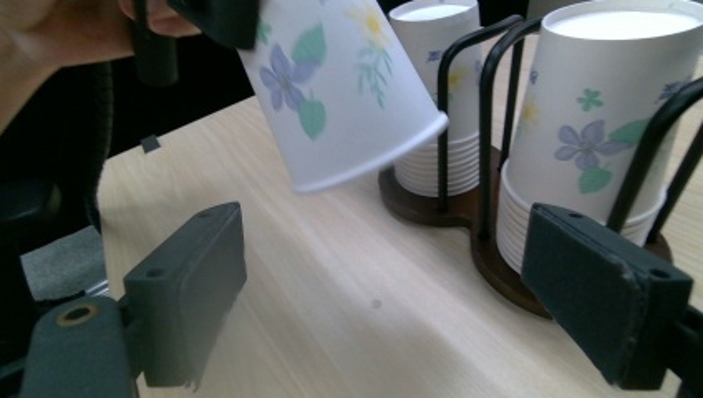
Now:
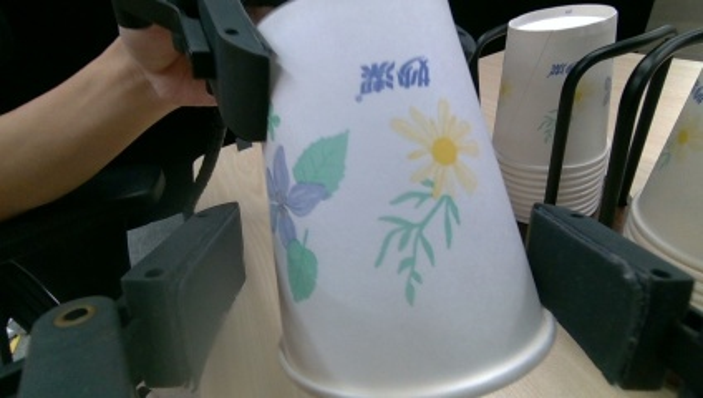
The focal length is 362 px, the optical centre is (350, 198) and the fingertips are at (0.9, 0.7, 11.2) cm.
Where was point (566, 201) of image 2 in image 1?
[455, 173]
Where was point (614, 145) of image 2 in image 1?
[479, 123]
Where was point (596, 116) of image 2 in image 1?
[471, 96]
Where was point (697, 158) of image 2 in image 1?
[537, 130]
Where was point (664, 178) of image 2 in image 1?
[518, 148]
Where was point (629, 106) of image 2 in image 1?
[486, 89]
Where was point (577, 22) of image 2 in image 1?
[445, 12]
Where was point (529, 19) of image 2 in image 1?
[408, 8]
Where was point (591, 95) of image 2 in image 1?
[465, 77]
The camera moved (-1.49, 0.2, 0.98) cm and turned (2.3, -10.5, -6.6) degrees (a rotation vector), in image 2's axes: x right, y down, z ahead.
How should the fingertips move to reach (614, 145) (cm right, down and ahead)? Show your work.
Match in image 1: (479, 123)
Lens distortion: small
Without the rotation = (479, 123) rotated by (-2.3, 10.5, 6.6) degrees = (566, 153)
Disparity in x = 566 - 614 = -48 px
Pixels from centre = 566 - 350 = 216 px
Depth = (focal length * move right - pixels from centre * move ahead) / disparity = (362 * (-1.49) - 216 * 0.98) / (-48) = (-539.38 - 211.68) / (-48) = -751.06 / (-48) = 15.6 cm
Right of the camera = (x - centre x) * depth / focal length = (614 - 350) * 15.6 / 362 = 11.4 cm
Down from the camera = (y - centre y) * depth / focal length = (145 - 198) * 15.6 / 362 = -2.3 cm
From the fingertips = (right, down, depth) - fingertips = (11.4, -2.3, 15.6) - (0.9, 0.7, 11.2) = (10.5, -3.0, 4.4) cm
Between the fingers? no
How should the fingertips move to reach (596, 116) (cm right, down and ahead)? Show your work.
Match in image 1: (471, 96)
Lens distortion: small
Without the rotation = (471, 96) rotated by (-2.3, 10.5, 6.6) degrees = (560, 123)
Disparity in x = 560 - 596 = -36 px
Pixels from centre = 560 - 350 = 210 px
Depth = (focal length * move right - pixels from centre * move ahead) / disparity = (362 * (-1.49) - 210 * 0.98) / (-36) = (-539.38 - 205.8) / (-36) = -745.18 / (-36) = 20.7 cm
Right of the camera = (x - centre x) * depth / focal length = (596 - 350) * 20.7 / 362 = 14.1 cm
Down from the camera = (y - centre y) * depth / focal length = (116 - 198) * 20.7 / 362 = -4.7 cm
From the fingertips = (right, down, depth) - fingertips = (14.1, -4.7, 20.7) - (0.9, 0.7, 11.2) = (13.2, -5.4, 9.5) cm
Between the fingers? no
